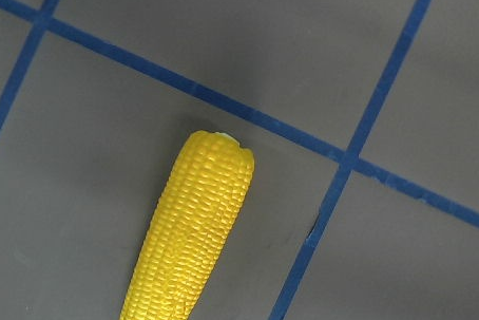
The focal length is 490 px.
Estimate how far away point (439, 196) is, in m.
0.347
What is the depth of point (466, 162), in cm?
34.6
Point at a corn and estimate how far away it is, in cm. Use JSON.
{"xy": [211, 173], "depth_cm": 30.0}
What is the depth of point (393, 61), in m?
0.343
